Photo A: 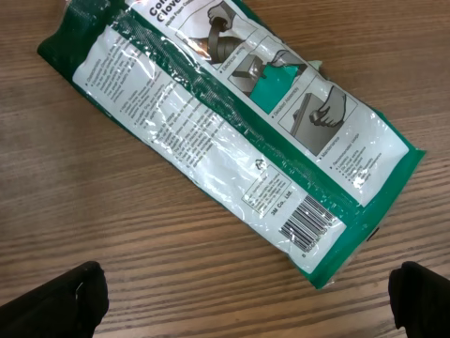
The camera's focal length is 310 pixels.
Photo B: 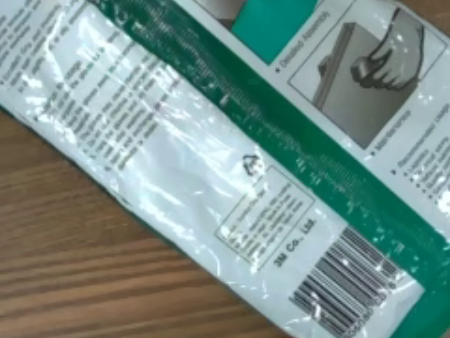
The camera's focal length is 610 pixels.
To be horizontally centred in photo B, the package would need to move left.
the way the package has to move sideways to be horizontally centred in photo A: left.
